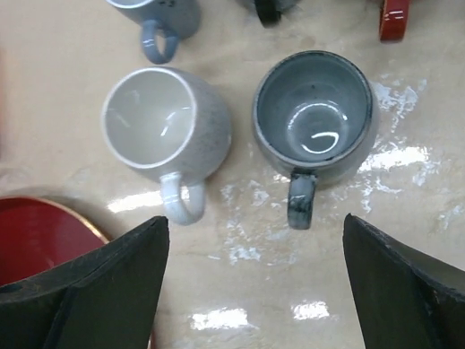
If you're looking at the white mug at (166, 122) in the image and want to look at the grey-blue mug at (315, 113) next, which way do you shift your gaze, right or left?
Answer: right
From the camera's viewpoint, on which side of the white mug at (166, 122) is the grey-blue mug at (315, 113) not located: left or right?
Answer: left
